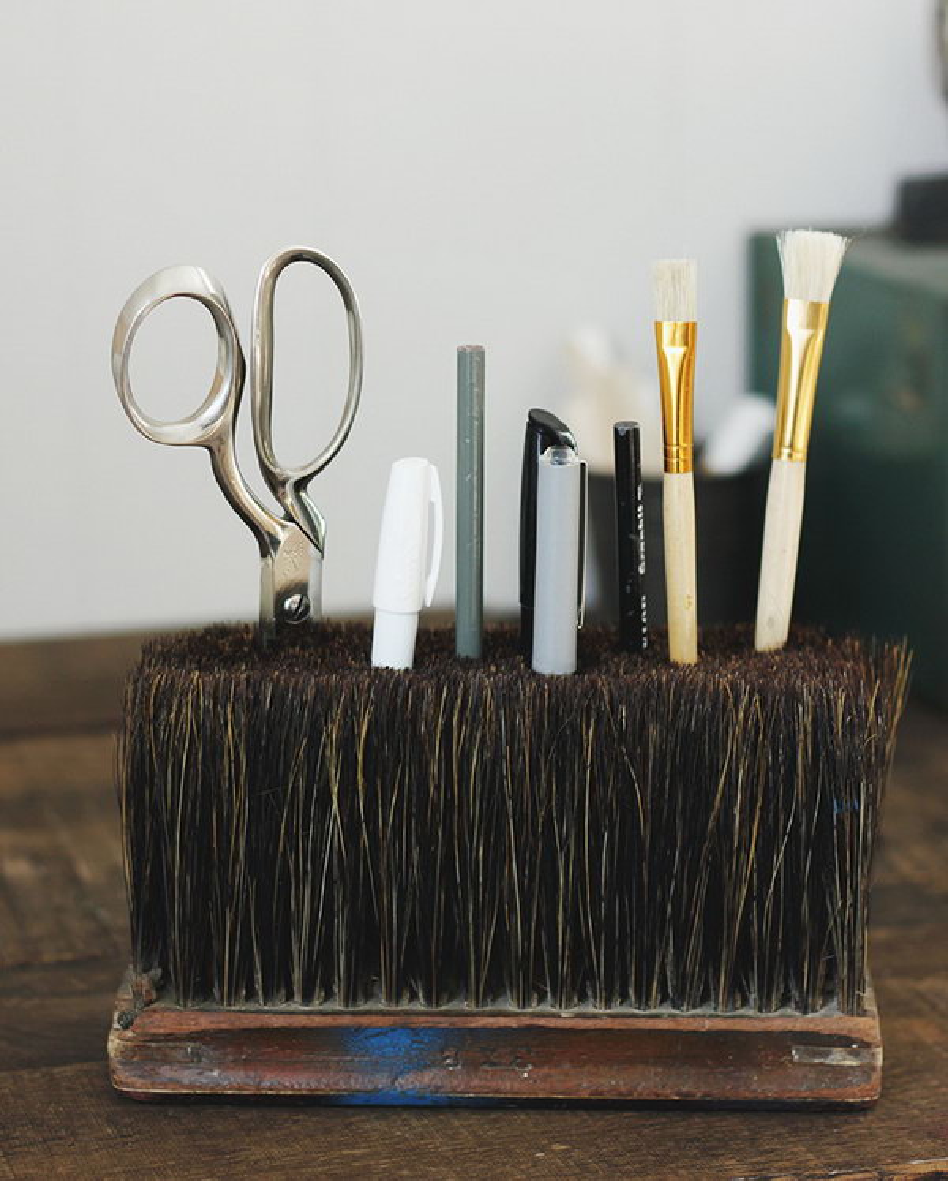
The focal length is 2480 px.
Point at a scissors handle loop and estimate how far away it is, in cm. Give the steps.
Pixel: (263, 386)
Opposite edges: (300, 247), (319, 547)
Size in pixels = sqrt((319 - 300)**2 + (547 - 247)**2) = 301 px
Physical size ~ 7.8 cm
Distance = focal length * physical size / size in pixels = 2480 * 7.8 / 301 = 64.3 cm
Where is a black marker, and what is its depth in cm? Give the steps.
Pixel: (533, 451)
Opposite edges: (523, 653), (542, 410)
Size in pixels = sqrt((542 - 523)**2 + (653 - 410)**2) = 244 px
Physical size ~ 6.3 cm
Distance = focal length * physical size / size in pixels = 2480 * 6.3 / 244 = 64.0 cm
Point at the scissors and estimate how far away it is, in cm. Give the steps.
Pixel: (220, 424)
Opposite edges: (201, 269), (305, 620)
Size in pixels = sqrt((305 - 201)**2 + (620 - 269)**2) = 366 px
Physical size ~ 9.6 cm
Distance = focal length * physical size / size in pixels = 2480 * 9.6 / 366 = 65.0 cm
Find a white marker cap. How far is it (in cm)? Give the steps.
Pixel: (406, 560)
Opposite edges: (391, 667), (419, 459)
Size in pixels = sqrt((419 - 391)**2 + (667 - 459)**2) = 210 px
Physical size ~ 5.4 cm
Distance = focal length * physical size / size in pixels = 2480 * 5.4 / 210 = 63.8 cm
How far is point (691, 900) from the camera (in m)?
0.639
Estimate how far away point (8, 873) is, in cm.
83.8
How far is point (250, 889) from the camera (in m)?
0.642
